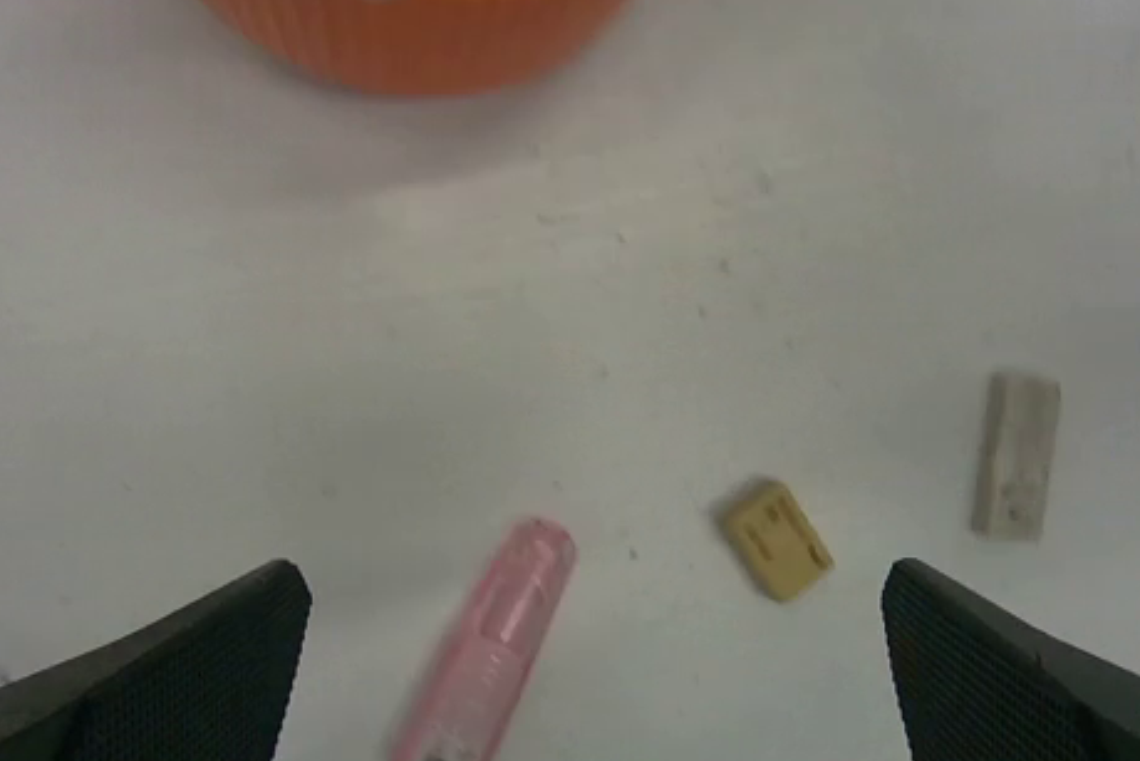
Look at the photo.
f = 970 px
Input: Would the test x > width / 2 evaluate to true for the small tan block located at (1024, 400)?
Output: Yes.
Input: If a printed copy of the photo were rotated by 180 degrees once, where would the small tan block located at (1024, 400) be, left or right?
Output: Left.
